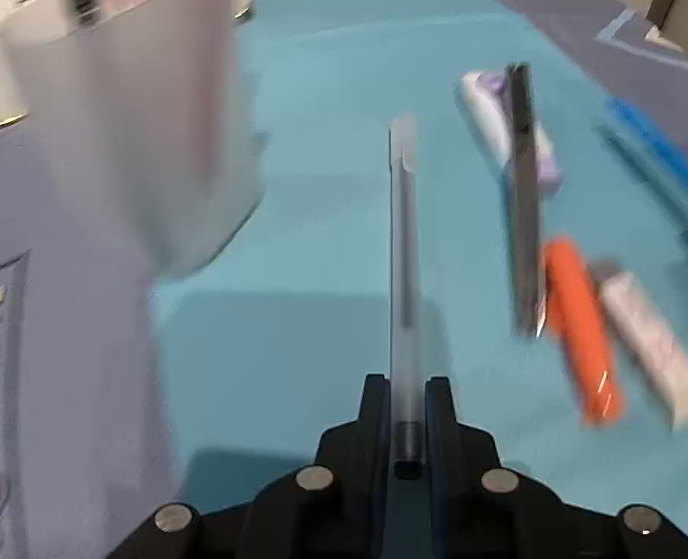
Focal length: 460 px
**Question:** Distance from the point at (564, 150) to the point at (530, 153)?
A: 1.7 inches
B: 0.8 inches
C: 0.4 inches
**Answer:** A

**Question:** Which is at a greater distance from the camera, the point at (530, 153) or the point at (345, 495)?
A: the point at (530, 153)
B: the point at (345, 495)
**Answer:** A

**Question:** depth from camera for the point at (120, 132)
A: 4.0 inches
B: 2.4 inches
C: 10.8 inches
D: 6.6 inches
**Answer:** A

